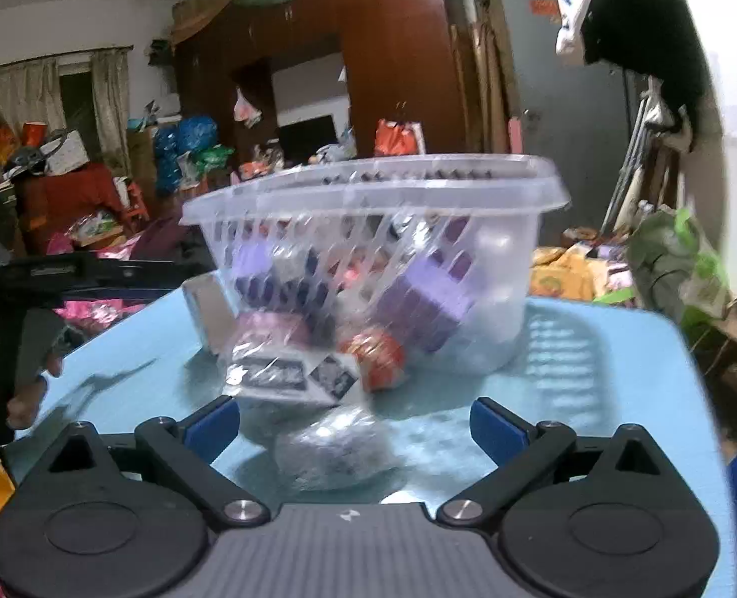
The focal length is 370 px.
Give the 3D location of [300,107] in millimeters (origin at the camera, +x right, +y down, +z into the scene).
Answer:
(-601, -1732, 3018)

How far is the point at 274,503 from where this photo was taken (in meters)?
0.16

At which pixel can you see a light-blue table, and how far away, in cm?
[611, 378], 21.2 cm

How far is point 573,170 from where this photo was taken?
6.878 feet

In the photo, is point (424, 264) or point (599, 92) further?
point (599, 92)

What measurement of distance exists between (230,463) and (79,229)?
3043 millimetres

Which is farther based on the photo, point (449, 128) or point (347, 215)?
point (449, 128)

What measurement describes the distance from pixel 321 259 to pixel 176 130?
336.1 centimetres

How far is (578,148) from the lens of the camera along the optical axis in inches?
79.46

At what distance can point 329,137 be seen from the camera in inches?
109.20

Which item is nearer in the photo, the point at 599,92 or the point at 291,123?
the point at 599,92

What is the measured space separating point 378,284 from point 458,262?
0.179ft

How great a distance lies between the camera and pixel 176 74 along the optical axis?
2895 mm

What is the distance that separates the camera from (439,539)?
0.05 m

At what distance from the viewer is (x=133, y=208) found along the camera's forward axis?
115.56 inches

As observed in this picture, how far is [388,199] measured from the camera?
188mm

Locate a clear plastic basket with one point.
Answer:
(501, 197)

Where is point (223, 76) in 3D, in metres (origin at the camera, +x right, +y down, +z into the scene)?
(-1.255, -1.969, 2.676)

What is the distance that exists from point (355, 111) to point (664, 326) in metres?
2.48

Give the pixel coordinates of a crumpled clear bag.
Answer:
[335, 453]
